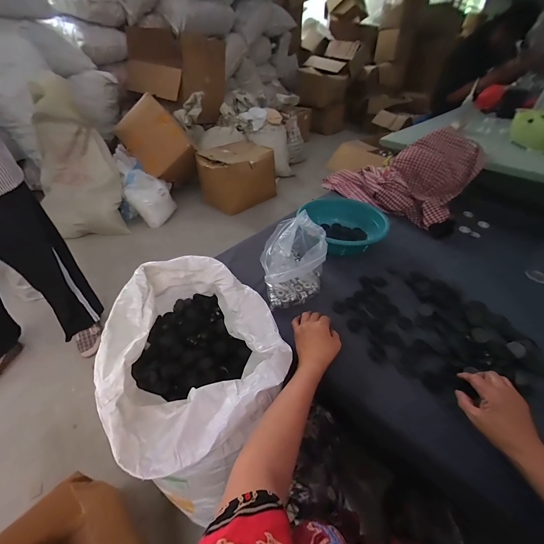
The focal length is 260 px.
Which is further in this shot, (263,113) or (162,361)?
(263,113)

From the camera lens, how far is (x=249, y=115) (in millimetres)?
2257

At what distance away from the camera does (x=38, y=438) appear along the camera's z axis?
79.9cm

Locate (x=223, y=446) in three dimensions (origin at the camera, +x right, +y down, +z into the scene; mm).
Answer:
(-78, 277, 412)

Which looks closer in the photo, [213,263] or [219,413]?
[219,413]

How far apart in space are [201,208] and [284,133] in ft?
3.462

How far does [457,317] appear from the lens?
583mm

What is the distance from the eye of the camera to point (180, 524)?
0.690 metres

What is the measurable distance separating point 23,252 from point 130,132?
4.196 ft

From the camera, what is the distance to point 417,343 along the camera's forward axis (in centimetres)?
53.3

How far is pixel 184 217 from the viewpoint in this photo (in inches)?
73.81

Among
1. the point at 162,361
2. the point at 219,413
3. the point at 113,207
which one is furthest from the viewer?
the point at 113,207

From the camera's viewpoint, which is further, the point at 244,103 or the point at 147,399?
the point at 244,103

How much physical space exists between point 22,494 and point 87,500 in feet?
1.219

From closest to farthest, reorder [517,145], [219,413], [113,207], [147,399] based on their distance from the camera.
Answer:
[219,413], [147,399], [517,145], [113,207]

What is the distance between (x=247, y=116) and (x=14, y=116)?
1577 mm

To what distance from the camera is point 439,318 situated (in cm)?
57.7

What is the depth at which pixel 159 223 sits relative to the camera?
175.8cm

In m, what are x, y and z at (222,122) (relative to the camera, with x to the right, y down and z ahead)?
(-0.447, -1.353, 2.339)

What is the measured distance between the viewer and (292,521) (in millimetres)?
412

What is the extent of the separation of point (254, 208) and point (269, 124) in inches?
33.18

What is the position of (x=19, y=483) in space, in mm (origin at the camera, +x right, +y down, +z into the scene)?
(-712, 598, 731)

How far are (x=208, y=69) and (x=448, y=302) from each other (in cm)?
228.8
